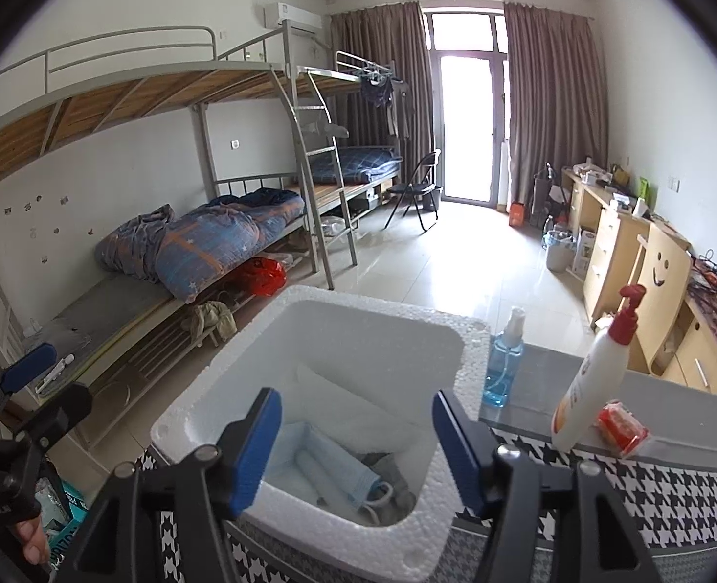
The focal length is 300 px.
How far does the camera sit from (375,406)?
0.258 metres

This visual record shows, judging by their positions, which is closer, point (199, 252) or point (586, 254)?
point (199, 252)

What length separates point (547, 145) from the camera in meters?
2.587

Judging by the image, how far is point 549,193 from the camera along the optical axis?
95.30 inches

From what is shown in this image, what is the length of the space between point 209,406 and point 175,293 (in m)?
1.189

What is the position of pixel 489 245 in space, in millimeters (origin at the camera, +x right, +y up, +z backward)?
(1188, 433, -2523)

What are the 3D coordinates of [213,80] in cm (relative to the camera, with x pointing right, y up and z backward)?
(-83.4, 126.1, -128.2)

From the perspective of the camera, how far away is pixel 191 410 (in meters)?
0.154

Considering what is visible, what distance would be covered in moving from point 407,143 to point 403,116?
0.346m

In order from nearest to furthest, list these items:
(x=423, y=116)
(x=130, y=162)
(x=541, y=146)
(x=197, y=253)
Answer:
(x=197, y=253), (x=130, y=162), (x=541, y=146), (x=423, y=116)

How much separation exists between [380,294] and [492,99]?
2.841m

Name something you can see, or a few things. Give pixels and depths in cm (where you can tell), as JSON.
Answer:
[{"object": "white pump bottle", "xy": [596, 389], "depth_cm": 20.1}, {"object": "blue spray bottle", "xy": [504, 370], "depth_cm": 29.9}, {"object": "white foam box", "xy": [458, 326], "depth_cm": 20.3}, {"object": "red packet", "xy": [623, 428]}]

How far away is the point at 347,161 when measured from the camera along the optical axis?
3.168 metres

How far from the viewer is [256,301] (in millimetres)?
1917

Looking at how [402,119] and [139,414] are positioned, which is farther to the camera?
[402,119]

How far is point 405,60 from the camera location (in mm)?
2757

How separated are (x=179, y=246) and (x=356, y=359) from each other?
1166 millimetres

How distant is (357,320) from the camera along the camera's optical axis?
0.232m
